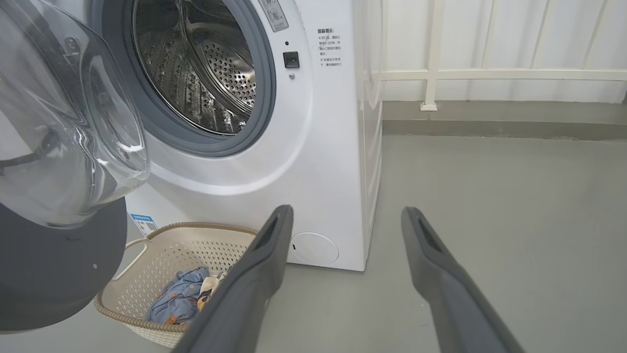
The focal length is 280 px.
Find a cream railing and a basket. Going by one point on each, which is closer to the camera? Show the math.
Cream railing: pixel (540, 74), depth ≈ 100.2 cm
Basket: pixel (187, 247), depth ≈ 62.1 cm
Comparison: 62.1 < 100.2
Closer to the camera: basket
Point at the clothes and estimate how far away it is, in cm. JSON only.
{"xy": [175, 306], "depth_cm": 50.1}
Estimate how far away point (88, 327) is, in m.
0.544
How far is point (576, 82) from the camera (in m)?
1.068
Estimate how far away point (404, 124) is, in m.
1.146
